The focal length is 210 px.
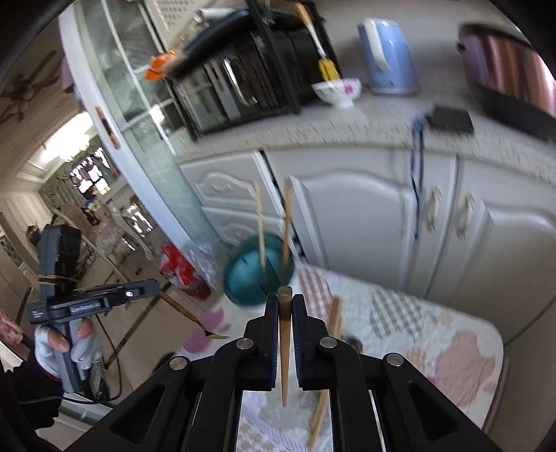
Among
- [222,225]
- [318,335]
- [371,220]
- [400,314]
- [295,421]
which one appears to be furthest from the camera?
[222,225]

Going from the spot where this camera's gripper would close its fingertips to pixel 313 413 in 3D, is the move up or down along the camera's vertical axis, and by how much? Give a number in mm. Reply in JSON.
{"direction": "down", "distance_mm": 217}

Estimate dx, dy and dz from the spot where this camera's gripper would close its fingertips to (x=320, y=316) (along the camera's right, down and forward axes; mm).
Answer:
(72, 91, 244)

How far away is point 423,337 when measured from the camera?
272 mm

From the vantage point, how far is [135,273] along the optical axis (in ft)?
5.737

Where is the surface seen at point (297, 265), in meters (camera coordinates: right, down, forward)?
(0.038, 0.042, 0.478)

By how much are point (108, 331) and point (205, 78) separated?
1.952 m

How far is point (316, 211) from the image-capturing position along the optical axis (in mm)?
573

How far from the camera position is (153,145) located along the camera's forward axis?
0.708 metres

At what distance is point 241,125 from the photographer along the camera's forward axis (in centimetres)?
63.1

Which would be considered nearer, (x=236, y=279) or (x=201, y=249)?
(x=236, y=279)

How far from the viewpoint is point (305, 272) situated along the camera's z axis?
1.491 feet

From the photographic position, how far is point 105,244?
1452mm

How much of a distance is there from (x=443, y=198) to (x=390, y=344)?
0.285 metres

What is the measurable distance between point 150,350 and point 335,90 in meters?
1.549

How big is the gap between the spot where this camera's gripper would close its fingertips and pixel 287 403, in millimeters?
258

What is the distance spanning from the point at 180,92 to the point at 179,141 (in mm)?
240

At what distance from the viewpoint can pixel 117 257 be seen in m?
2.173

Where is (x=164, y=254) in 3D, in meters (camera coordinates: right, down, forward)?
(-0.723, 0.046, 1.202)

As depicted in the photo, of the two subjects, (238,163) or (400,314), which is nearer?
(400,314)

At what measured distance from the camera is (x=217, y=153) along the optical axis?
582 millimetres

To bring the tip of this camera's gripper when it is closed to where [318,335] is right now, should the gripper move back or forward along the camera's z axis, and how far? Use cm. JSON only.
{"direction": "back", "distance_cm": 4.2}

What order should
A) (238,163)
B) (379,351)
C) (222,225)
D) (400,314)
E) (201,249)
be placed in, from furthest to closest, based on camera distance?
(222,225) → (201,249) → (238,163) → (400,314) → (379,351)

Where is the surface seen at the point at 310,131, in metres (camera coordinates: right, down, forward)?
(0.059, -0.224, 0.371)

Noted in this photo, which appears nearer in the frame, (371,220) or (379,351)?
(379,351)

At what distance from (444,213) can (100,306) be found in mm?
552

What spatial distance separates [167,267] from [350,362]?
1.326m
